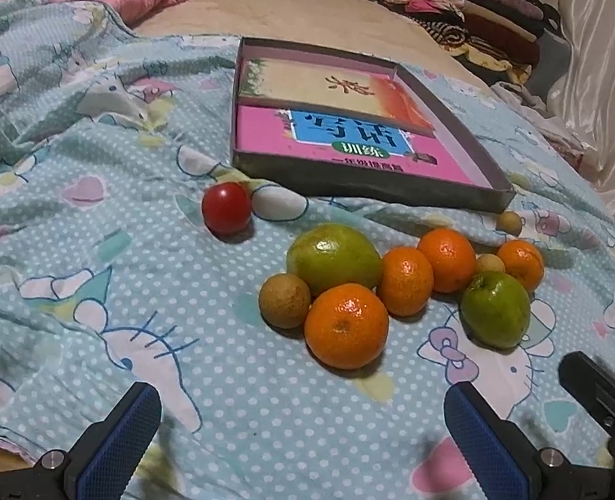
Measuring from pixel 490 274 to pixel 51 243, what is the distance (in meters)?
0.27

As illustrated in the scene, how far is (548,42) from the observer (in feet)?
4.23

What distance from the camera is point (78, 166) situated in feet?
0.67

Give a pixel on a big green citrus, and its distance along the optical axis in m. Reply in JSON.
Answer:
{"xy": [334, 258], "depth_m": 0.170}

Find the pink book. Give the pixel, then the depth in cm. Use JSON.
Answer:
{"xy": [337, 141], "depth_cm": 28.6}

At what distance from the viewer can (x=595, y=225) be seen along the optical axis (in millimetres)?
335

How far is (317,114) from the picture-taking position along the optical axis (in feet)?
1.03

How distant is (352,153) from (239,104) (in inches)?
4.59

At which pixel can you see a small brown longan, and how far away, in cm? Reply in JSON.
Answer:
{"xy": [285, 300], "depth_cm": 15.5}

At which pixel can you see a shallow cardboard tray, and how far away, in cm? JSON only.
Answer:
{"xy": [368, 183], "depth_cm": 21.7}

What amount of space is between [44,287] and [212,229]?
4.03 inches

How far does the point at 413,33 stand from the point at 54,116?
1067 millimetres

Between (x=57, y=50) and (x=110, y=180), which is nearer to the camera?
(x=110, y=180)

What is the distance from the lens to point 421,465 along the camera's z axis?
4.93 inches

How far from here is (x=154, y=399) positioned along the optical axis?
0.10 metres

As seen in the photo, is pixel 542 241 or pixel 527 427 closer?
pixel 527 427

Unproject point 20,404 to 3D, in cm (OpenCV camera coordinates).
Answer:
(-12.1, 6.0, 9.5)

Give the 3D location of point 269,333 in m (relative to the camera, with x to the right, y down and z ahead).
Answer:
(-0.018, 0.038, 0.153)

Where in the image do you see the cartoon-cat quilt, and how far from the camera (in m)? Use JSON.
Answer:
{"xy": [47, 208], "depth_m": 0.171}

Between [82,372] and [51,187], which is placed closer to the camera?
[82,372]

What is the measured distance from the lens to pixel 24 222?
0.16m

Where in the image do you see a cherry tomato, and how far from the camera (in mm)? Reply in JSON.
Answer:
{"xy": [226, 208], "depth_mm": 182}

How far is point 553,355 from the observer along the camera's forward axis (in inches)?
7.34
